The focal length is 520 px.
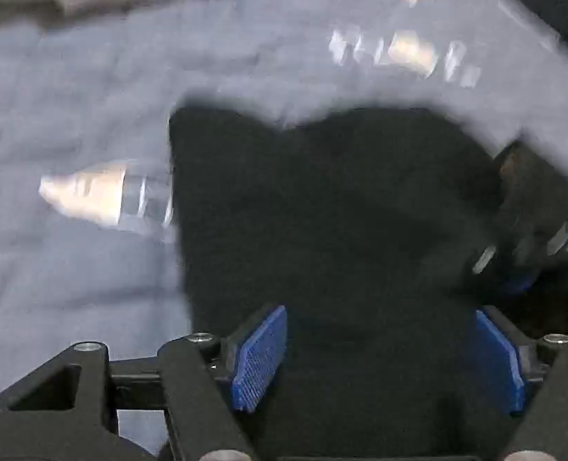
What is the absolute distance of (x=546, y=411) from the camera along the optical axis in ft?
0.229

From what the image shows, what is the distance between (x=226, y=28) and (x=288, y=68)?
76 mm

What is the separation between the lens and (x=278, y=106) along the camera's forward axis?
37.1 centimetres

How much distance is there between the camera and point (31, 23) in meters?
0.359

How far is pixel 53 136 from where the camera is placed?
0.281 meters

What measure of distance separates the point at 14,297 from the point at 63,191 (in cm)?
7.0

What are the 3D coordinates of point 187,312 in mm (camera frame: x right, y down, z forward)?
(-43, 36, 226)

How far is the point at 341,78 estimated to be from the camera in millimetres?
436

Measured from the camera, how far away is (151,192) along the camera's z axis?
27.4 cm

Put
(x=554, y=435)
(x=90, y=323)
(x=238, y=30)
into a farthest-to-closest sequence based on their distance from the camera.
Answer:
(x=238, y=30)
(x=90, y=323)
(x=554, y=435)

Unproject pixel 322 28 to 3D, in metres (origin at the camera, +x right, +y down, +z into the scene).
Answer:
(0.035, -0.208, 0.513)

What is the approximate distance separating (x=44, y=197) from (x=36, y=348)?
8.8cm

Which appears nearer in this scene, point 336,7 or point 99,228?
point 99,228

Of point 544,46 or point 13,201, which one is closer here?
point 13,201

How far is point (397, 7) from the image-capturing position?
2.150 ft

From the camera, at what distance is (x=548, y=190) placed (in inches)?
12.58

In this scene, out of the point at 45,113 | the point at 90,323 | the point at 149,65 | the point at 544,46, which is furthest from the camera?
the point at 544,46

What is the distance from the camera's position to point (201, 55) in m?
0.392

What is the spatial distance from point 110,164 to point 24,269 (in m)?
0.086

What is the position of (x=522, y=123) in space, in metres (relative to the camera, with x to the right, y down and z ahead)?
(0.241, -0.109, 0.487)

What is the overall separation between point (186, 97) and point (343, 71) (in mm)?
165

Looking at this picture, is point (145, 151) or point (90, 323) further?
point (145, 151)

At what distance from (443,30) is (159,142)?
0.492m
